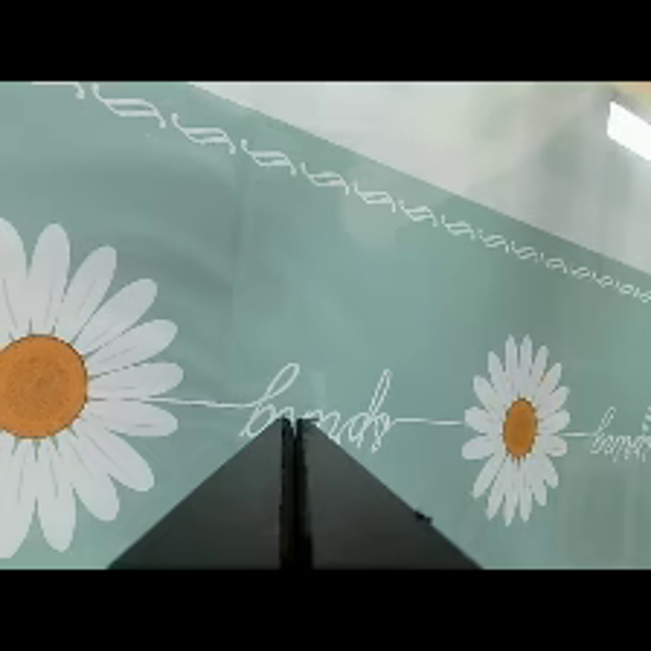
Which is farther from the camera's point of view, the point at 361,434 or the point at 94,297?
the point at 361,434

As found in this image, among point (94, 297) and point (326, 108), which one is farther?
point (326, 108)

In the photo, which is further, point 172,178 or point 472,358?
point 472,358

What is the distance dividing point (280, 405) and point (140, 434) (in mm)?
72

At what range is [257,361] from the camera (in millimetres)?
316

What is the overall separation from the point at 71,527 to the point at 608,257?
1.420ft

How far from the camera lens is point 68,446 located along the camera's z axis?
10.24 inches

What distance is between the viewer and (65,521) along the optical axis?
0.852 feet

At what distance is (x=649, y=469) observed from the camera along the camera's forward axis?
0.58 m

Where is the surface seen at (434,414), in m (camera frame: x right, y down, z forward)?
(0.075, 0.044, 0.398)

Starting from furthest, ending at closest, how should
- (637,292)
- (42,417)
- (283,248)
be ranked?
(637,292), (283,248), (42,417)

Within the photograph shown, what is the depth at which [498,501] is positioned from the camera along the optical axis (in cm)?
44.0

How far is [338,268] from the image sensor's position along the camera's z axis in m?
0.35

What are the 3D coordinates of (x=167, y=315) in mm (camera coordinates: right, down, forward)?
(-56, -9, 286)

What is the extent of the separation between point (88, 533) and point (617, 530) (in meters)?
0.43

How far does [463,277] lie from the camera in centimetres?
41.3

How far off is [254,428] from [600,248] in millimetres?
332

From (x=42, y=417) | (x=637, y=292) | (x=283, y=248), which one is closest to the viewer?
(x=42, y=417)

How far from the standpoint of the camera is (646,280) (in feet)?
1.85

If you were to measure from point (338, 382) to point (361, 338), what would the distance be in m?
0.03

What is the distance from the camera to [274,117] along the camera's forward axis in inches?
12.61

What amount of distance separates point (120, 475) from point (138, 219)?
10.1 cm

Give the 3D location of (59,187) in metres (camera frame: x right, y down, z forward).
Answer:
(-0.090, -0.055, 0.257)
